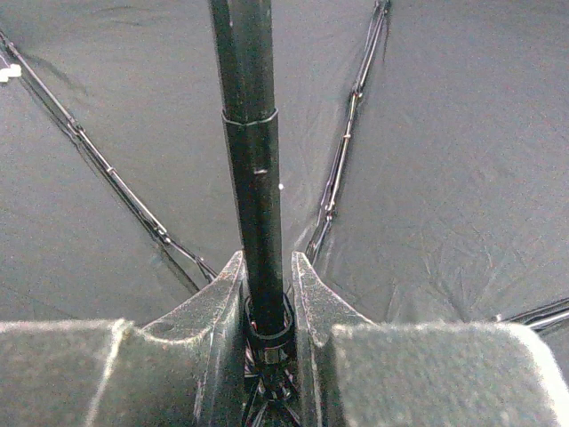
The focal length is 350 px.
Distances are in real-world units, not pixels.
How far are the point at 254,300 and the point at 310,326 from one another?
0.035 metres

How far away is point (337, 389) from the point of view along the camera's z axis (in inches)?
1.21

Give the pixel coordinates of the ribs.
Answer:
(342,151)

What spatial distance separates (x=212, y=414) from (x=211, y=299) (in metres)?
0.031

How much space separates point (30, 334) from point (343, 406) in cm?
3.1

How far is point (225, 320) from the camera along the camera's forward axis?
0.270ft

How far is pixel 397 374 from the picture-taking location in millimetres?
31

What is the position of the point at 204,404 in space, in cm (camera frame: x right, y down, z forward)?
(-1.5, 3.5, 6.4)

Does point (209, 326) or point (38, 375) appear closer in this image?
point (38, 375)

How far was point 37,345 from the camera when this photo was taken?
33 mm

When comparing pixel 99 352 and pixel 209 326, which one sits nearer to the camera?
pixel 99 352

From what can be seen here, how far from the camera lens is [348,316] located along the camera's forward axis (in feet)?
0.265

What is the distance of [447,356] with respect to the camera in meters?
0.032

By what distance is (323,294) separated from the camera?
0.318 ft

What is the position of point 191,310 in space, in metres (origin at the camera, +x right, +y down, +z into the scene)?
(-0.024, 0.024, 0.087)

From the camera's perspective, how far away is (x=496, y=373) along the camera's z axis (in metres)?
0.031
